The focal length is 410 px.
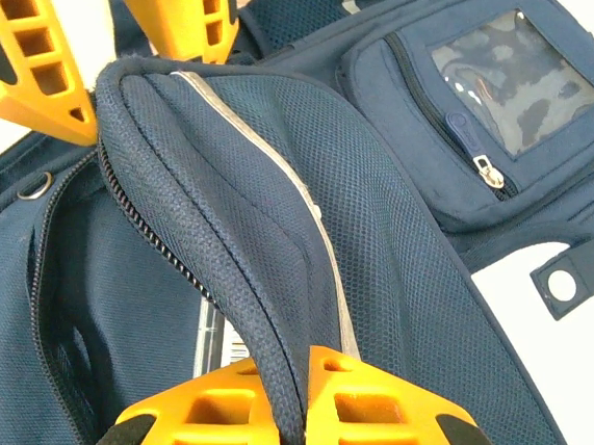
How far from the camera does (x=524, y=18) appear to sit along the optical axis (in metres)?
0.228

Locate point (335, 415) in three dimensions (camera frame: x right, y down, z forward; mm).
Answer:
(6, 30, 64)

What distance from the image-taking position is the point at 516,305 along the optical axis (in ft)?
0.597

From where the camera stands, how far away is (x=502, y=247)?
7.48 inches

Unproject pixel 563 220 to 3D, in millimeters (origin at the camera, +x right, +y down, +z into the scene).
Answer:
(133, -1, 201)

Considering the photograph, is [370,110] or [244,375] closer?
[244,375]

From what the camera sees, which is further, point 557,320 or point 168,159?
point 557,320

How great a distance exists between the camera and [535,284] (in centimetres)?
18.6

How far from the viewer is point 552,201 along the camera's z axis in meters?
0.206

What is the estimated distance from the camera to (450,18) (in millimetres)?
217

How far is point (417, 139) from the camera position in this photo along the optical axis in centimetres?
19.4

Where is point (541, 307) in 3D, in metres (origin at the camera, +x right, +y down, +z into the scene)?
(0.111, 0.039, 0.184)

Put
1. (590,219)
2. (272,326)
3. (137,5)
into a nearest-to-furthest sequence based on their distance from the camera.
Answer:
(272,326)
(137,5)
(590,219)

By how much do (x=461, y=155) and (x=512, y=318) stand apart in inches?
3.09

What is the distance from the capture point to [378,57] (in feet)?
0.660

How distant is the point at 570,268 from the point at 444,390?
0.103 m

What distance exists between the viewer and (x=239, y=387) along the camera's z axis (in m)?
0.072

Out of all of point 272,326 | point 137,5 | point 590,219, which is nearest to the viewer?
point 272,326

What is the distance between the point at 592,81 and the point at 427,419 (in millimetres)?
243

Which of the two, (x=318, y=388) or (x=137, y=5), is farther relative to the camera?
(x=137, y=5)

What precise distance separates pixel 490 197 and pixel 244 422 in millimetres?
164
